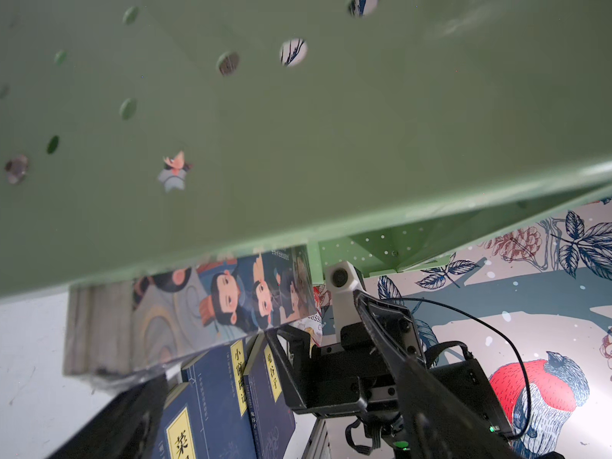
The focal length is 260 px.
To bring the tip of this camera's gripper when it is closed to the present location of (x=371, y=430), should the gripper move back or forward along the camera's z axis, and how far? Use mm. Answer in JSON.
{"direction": "forward", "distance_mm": 160}

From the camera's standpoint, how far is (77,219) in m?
0.061

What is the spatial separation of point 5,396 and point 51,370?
25mm

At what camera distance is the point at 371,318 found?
20.2cm

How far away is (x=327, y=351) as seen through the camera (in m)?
0.275

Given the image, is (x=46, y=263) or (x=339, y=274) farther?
(x=339, y=274)

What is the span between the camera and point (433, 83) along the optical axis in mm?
47

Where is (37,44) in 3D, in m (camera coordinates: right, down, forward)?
(-0.094, -0.061, 0.080)

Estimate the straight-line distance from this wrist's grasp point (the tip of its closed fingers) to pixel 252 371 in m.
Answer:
0.341

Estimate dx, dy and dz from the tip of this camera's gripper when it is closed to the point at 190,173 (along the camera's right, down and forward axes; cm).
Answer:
(-1.6, -6.1, -4.0)

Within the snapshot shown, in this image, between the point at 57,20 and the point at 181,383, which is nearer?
the point at 57,20

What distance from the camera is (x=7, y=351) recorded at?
141mm

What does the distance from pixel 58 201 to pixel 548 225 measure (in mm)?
992

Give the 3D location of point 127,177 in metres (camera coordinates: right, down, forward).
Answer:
(-0.044, -0.012, 0.059)

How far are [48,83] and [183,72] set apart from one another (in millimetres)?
55

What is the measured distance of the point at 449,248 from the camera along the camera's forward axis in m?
0.173

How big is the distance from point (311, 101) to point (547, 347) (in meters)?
0.942

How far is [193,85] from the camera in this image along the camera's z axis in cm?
6.0

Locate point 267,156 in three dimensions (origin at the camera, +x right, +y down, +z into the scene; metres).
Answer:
(-0.008, -0.014, 0.051)

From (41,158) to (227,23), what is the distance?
6.6cm

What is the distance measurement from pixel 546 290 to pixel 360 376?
75.0 centimetres

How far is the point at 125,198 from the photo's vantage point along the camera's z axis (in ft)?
0.190

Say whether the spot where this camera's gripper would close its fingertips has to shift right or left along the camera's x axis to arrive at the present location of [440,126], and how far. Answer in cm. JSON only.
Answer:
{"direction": "right", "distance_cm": 3.2}

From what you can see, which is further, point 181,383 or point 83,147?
point 181,383

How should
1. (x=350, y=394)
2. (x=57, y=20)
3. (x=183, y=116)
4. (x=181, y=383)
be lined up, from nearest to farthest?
(x=183, y=116) → (x=57, y=20) → (x=350, y=394) → (x=181, y=383)

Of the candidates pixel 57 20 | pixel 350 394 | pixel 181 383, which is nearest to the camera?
pixel 57 20

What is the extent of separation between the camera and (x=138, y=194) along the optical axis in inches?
2.26
